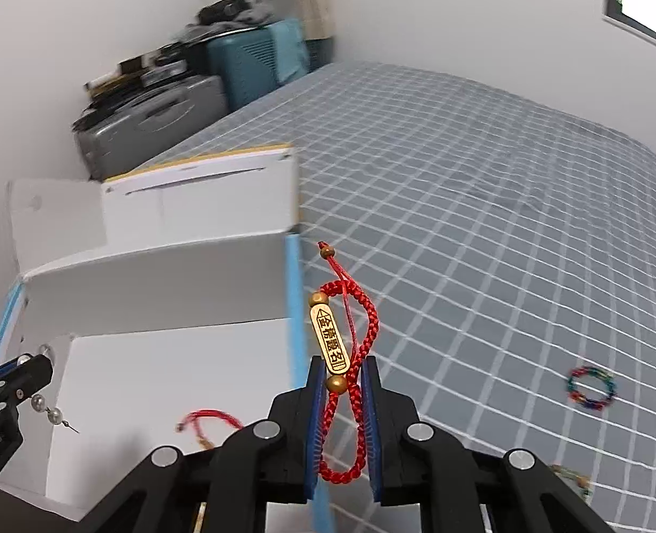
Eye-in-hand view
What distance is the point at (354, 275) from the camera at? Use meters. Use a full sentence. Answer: Seen from the camera, the point at (354, 275) lies at a depth of 0.401 meters.
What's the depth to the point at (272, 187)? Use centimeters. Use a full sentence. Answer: The range from the camera to the point at (272, 187) is 48.9 centimeters.
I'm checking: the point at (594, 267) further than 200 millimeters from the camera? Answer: Yes
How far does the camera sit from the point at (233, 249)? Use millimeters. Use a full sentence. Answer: The z-distance from the camera to the point at (233, 249) is 282 millimeters.
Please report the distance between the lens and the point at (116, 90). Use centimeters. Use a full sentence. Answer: Along the camera's viewing axis, the point at (116, 90) is 72.2 centimeters out.
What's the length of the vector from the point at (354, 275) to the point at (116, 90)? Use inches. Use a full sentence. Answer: Going straight from the point at (354, 275) to the point at (116, 90) covers 35.7 inches.
